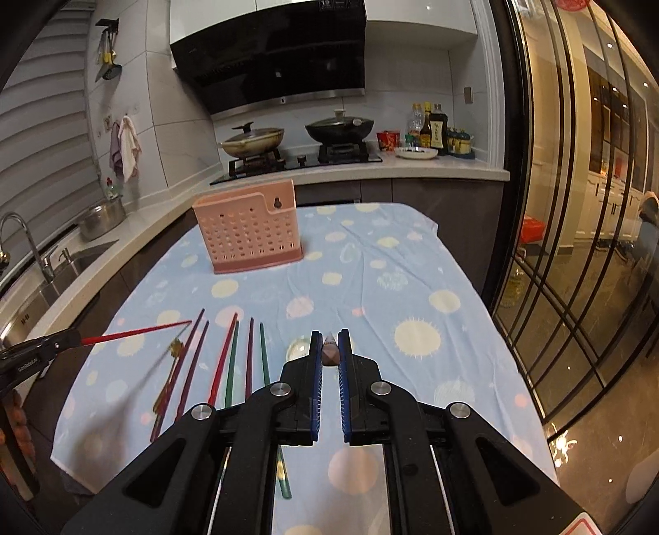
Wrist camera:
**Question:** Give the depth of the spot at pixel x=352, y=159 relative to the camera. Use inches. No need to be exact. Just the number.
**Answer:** 40

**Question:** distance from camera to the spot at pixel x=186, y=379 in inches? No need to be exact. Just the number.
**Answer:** 11

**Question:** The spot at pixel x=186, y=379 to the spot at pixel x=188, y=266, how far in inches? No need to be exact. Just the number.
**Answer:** 12

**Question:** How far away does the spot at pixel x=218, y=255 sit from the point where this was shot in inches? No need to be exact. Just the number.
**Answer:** 18

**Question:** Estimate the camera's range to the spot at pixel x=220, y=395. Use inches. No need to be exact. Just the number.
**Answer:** 10

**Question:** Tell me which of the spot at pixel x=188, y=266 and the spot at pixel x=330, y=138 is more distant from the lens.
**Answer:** spot at pixel x=330, y=138

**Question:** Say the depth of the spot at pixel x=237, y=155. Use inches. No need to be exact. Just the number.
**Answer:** 42

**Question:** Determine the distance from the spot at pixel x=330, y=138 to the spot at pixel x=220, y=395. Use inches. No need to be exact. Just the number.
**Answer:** 42

